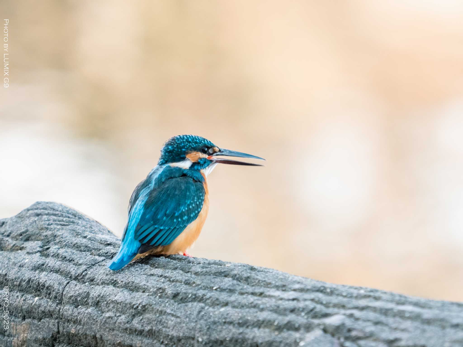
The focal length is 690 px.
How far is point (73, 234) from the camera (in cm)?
32.0
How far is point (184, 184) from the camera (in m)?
0.339
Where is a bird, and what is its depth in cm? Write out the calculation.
Position in the image: (171, 200)
Endpoints: (114, 270), (212, 143)
Span in pixels = sqrt((212 - 114)^2 + (270 - 143)^2) = 160 px
True span ≈ 7.7 cm
Distance from the camera = focal length * true span / span in pixels = 690 * 7.7 / 160 = 33.2 cm
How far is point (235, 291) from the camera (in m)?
0.255
